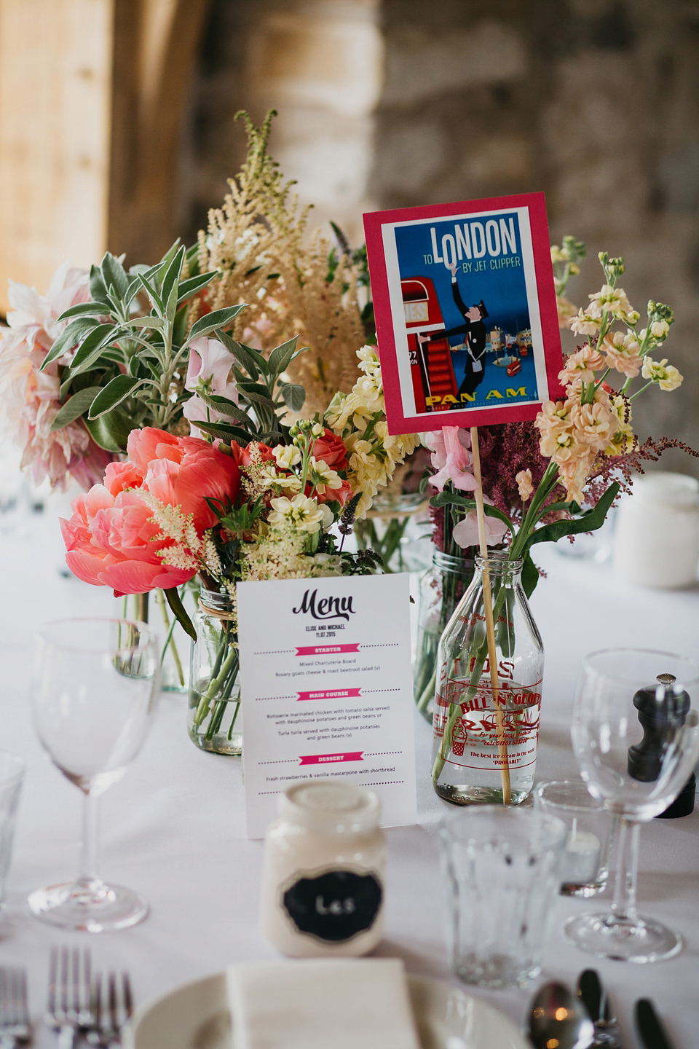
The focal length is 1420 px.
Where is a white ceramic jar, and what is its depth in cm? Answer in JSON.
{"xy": [324, 872], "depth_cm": 70.4}
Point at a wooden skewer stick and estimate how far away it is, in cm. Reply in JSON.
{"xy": [489, 621], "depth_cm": 85.1}
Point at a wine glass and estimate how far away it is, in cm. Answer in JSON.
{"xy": [93, 745], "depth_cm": 72.0}
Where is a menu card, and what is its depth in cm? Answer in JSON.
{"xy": [327, 689], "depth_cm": 83.4}
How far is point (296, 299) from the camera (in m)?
1.07
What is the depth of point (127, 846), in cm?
81.1
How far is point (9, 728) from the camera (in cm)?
95.0
